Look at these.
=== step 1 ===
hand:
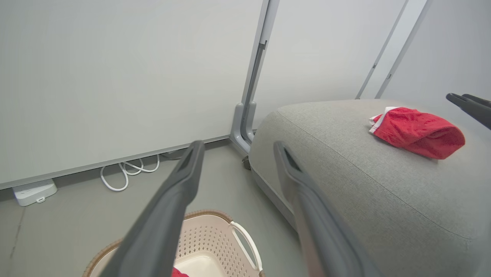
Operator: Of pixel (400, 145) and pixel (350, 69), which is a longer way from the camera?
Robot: Pixel (350, 69).
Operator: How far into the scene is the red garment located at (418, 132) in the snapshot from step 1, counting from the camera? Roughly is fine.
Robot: ~405 mm.
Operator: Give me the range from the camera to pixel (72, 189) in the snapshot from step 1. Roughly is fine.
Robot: ~577 mm.
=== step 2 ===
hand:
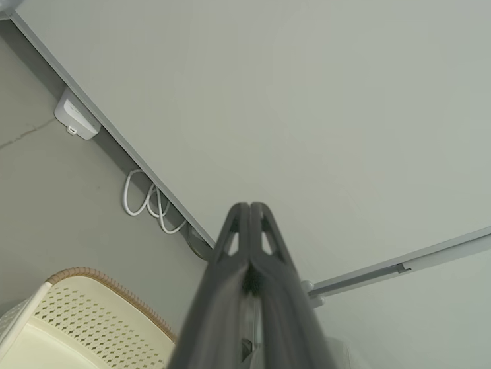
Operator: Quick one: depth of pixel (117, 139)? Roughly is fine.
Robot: ~737 mm.
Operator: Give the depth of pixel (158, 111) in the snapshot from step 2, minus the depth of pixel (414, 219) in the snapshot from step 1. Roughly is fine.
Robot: 375 mm.
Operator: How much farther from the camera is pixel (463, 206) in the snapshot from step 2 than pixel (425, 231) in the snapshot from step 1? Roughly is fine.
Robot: 431 mm.
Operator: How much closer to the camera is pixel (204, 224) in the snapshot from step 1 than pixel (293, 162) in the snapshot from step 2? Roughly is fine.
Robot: 274 mm.
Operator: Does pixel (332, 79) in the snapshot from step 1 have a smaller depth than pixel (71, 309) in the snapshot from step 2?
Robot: No.
